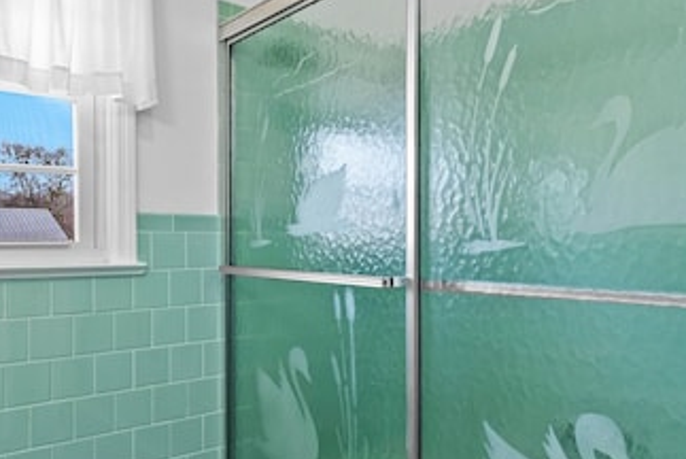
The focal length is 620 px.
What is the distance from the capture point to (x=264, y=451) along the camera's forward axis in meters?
1.82

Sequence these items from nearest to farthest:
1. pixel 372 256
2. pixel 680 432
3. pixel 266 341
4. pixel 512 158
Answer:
pixel 680 432 < pixel 512 158 < pixel 372 256 < pixel 266 341

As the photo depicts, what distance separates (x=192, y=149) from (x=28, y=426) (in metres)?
0.92

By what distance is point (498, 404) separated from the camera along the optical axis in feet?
4.03

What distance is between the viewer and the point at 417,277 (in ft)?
4.45

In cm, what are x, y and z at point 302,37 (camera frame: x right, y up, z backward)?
(-12, 53, -171)

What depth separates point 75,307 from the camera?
1.62 metres

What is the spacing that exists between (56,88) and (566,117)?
1198 millimetres

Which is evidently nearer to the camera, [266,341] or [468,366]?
[468,366]

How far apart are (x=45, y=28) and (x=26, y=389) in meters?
0.94

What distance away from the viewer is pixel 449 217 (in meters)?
1.31

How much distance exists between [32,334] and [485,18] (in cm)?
132

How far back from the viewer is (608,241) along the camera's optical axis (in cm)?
107

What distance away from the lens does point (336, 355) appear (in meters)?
1.59

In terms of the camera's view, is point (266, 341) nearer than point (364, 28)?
No

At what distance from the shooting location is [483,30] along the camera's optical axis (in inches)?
49.1

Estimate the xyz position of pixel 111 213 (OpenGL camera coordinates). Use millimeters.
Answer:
(-669, 45, -1708)

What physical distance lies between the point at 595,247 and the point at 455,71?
17.7 inches

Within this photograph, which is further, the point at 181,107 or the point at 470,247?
the point at 181,107

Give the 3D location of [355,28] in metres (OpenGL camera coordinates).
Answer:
(0.02, 0.49, -1.55)

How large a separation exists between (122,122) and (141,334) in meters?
0.62

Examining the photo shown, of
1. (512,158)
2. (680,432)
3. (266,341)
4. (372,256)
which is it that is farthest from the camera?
(266,341)

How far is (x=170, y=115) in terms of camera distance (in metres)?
1.84
